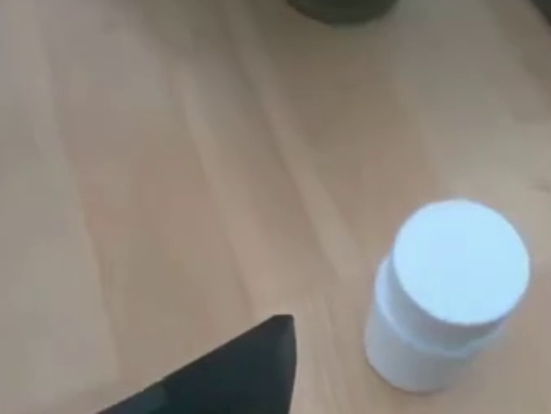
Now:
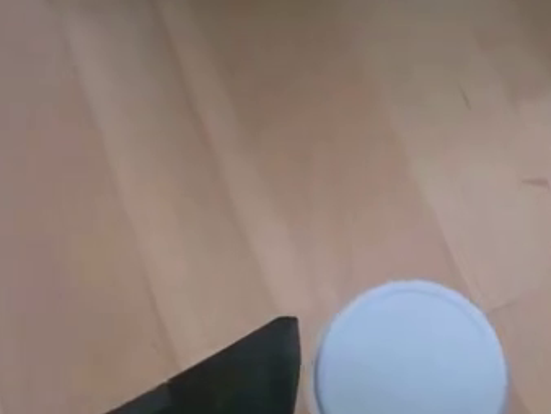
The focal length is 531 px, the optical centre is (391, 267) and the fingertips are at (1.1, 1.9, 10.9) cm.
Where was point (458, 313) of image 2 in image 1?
[493, 226]
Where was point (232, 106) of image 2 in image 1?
[298, 126]
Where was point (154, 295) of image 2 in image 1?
[240, 266]
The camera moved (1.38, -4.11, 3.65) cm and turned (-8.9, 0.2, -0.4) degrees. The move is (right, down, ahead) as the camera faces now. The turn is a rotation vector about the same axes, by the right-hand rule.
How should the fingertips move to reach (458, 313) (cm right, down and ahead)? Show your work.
Match in image 1: (493, 226)
Lens distortion: small
Corrected for the turn = (493, 226) rotated by (8.9, -0.2, 0.4) degrees = (494, 142)
Parallax in y = 142 - 313 = -171 px
Pixels from centre = 142 - 267 = -125 px
Depth = (focal length × move down - pixels from centre × move ahead) / parallax = (531 × (-4.11) - (-125) × 3.65) / (-171) = (-2182.41 - (-456.25)) / (-171) = -1726.16 / (-171) = 10.1 cm
Right of the camera = (x - centre x) × depth / focal length = (458 - 391) × 10.1 / 531 = 1.3 cm
Down from the camera = (y - centre y) × depth / focal length = (313 - 267) × 10.1 / 531 = 0.9 cm
Offset = (right, down, depth) - fingertips = (1.3, 0.9, 10.1) - (1.1, 1.9, 10.9) = (0.2, -1.0, -0.8) cm
Would the fingertips close on that exact spot? maybe
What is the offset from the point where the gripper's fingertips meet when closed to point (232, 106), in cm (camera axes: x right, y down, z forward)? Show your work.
Match in image 1: (298, 126)
Lens distortion: small
Corrected for the turn = (298, 126) rotated by (8.9, -0.2, 0.4) degrees = (292, 32)
Parallax in y = 32 - 106 = -74 px
Pixels from centre = 32 - 267 = -235 px
Depth = (focal length × move down - pixels from centre × move ahead) / parallax = (531 × (-4.11) - (-235) × 3.65) / (-74) = (-2182.41 - (-857.75)) / (-74) = -1324.66 / (-74) = 17.9 cm
Right of the camera = (x - centre x) × depth / focal length = (232 - 391) × 17.9 / 531 = -5.4 cm
Down from the camera = (y - centre y) × depth / focal length = (106 - 267) × 17.9 / 531 = -5.4 cm
Offset = (right, down, depth) - fingertips = (-5.4, -5.4, 17.9) - (1.1, 1.9, 10.9) = (-6.5, -7.3, 7.0) cm
Would the fingertips close on that exact spot? no
